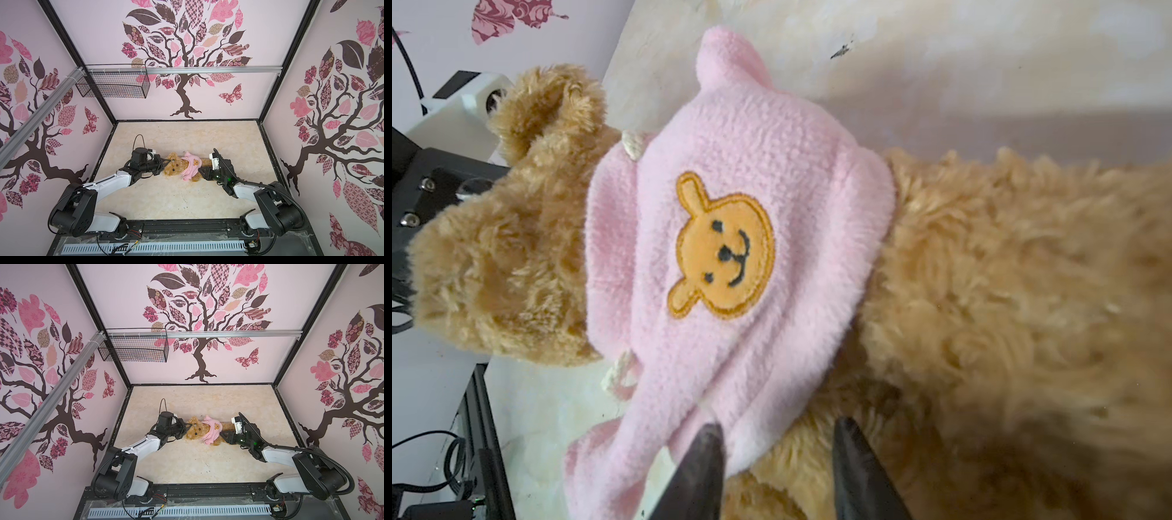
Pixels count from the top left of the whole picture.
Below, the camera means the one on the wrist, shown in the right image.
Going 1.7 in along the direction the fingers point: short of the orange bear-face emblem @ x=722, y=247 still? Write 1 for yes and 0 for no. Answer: 0
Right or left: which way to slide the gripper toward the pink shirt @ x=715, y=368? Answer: Left
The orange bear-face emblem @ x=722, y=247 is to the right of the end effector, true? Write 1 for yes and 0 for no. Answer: 0
